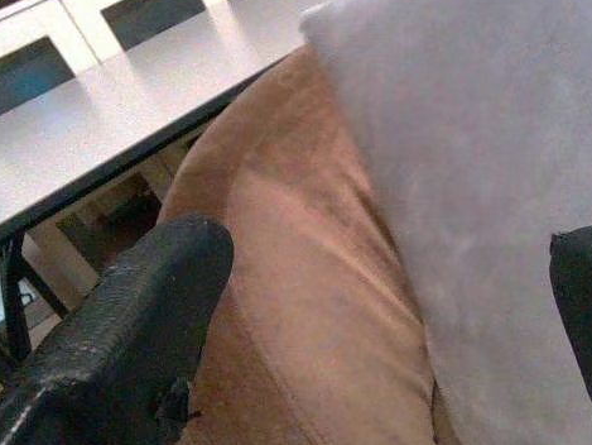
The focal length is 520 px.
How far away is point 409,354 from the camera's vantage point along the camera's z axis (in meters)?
0.515

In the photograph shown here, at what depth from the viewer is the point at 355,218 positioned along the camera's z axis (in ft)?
1.709

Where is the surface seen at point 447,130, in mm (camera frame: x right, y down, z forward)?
(78, -47, 259)

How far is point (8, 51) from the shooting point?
1.014 m

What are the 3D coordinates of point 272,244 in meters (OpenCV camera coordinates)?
(-0.020, 0.019, 0.456)

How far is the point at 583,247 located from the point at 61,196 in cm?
56.2

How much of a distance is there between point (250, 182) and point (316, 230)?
0.253ft

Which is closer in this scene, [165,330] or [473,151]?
[165,330]

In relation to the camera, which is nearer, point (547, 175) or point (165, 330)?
point (165, 330)

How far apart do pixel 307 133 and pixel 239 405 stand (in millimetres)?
282

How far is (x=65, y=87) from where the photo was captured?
1.022 metres

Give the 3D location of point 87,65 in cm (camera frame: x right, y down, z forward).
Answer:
(-42.6, -32.4, 108.5)

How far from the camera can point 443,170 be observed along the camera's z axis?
0.871ft

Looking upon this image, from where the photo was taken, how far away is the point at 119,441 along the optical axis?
0.067 metres

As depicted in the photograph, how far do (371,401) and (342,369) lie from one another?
3.3 cm

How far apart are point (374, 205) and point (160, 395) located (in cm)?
47.3

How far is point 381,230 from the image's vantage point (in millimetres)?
528

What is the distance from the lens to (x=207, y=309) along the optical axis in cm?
9.3

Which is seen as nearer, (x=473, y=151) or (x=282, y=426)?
(x=473, y=151)

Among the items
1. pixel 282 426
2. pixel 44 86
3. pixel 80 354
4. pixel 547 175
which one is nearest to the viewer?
pixel 80 354

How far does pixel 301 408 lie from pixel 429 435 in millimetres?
180

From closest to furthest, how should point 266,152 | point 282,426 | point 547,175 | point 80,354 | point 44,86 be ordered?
1. point 80,354
2. point 547,175
3. point 282,426
4. point 266,152
5. point 44,86

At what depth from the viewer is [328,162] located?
52.8 centimetres
